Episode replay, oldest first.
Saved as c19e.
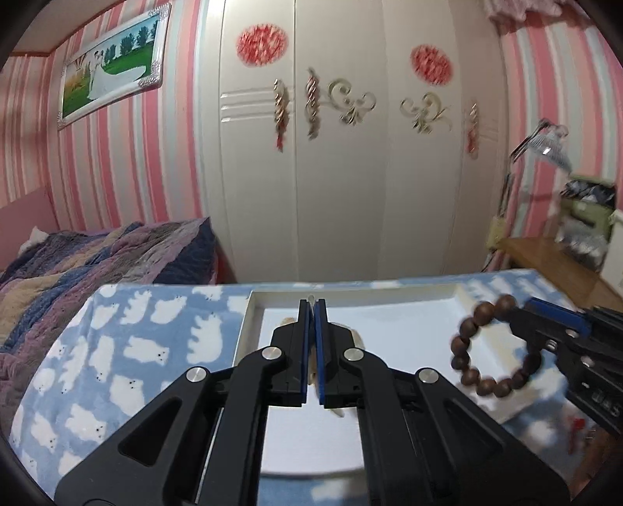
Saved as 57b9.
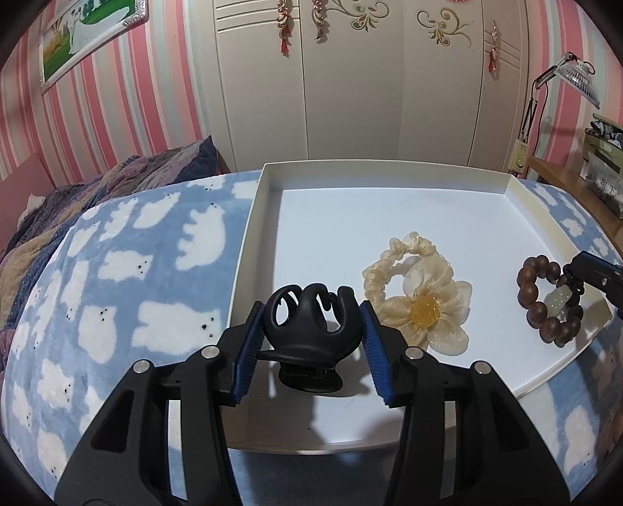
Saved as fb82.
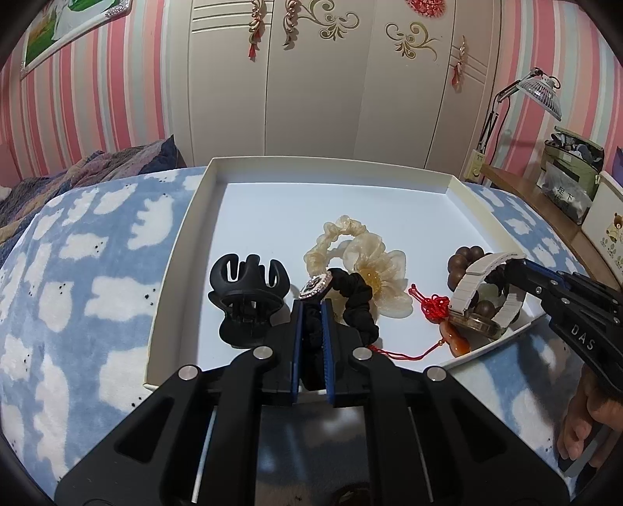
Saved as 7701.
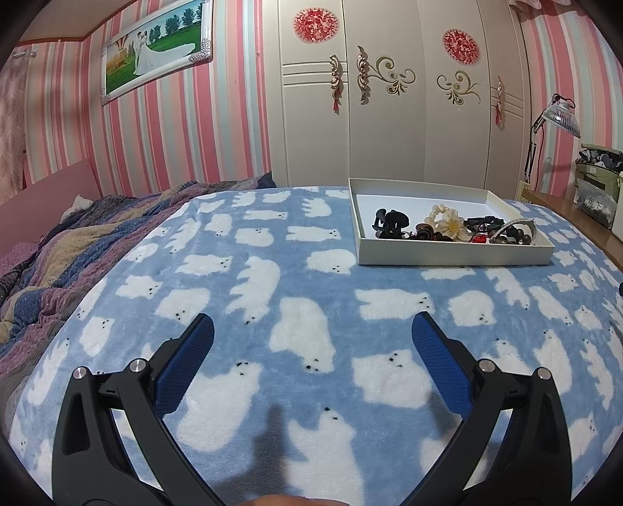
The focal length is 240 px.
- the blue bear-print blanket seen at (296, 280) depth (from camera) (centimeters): 25.6
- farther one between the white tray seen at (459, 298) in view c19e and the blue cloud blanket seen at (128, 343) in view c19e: white tray
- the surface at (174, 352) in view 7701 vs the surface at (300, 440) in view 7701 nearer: surface at (174, 352) in view 7701
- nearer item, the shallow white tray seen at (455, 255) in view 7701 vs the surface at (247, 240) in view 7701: shallow white tray seen at (455, 255) in view 7701
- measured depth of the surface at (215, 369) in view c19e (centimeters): 24.6
